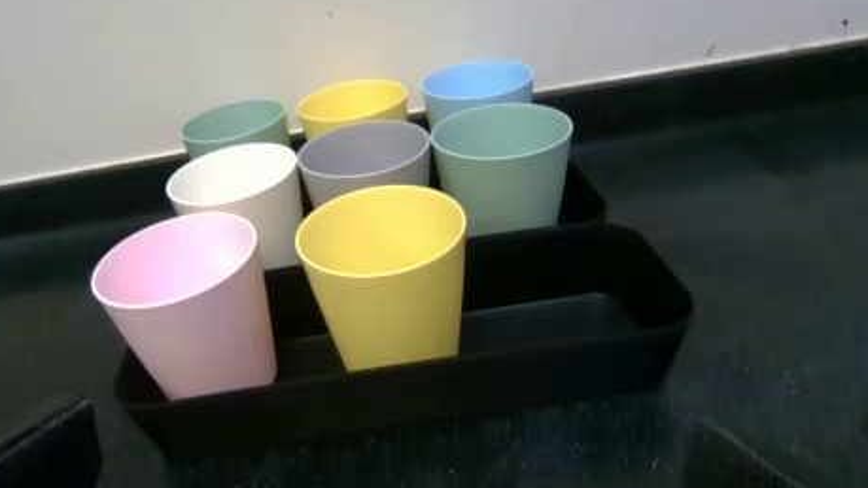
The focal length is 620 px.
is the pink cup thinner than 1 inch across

no

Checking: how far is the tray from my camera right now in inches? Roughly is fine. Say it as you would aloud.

ten inches

